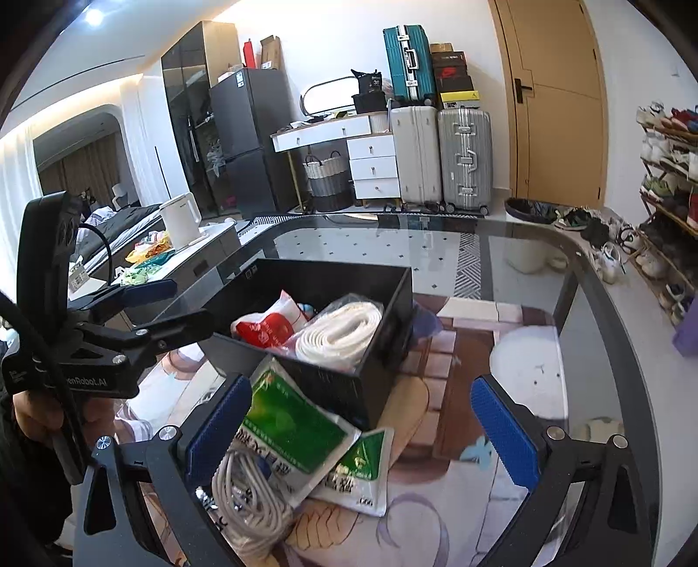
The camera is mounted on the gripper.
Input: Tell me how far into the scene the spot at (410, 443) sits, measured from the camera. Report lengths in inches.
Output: Around 6.8 in.
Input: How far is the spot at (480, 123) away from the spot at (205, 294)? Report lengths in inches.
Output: They're about 67.0 in apart.
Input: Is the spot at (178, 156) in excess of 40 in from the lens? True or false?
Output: true
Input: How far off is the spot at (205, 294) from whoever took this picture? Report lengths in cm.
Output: It's roughly 41.0 cm from the lens.
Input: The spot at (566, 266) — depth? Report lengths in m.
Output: Maybe 0.331 m.
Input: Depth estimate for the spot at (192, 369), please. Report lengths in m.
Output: The spot at (192, 369) sits about 0.260 m away.
